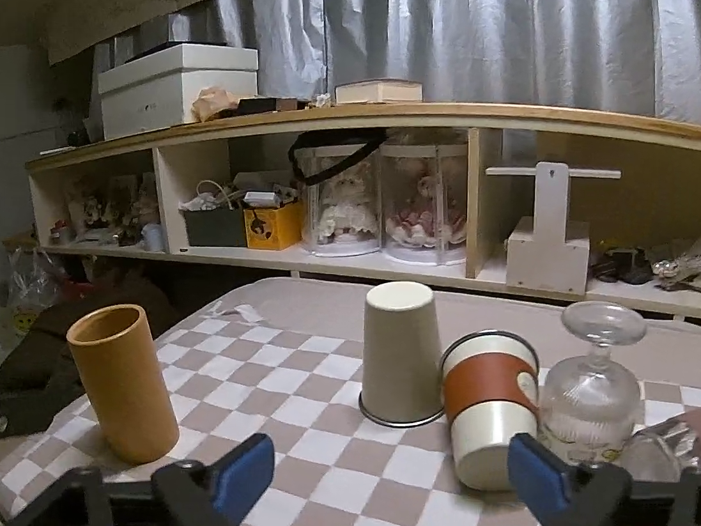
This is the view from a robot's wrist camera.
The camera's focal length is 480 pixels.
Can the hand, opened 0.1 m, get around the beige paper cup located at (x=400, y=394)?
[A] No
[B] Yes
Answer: [B]
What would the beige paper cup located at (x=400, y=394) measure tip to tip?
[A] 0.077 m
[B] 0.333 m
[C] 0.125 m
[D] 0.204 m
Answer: [C]
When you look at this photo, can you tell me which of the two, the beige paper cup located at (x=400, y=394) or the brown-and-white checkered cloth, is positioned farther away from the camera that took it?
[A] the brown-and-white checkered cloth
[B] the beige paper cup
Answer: [B]
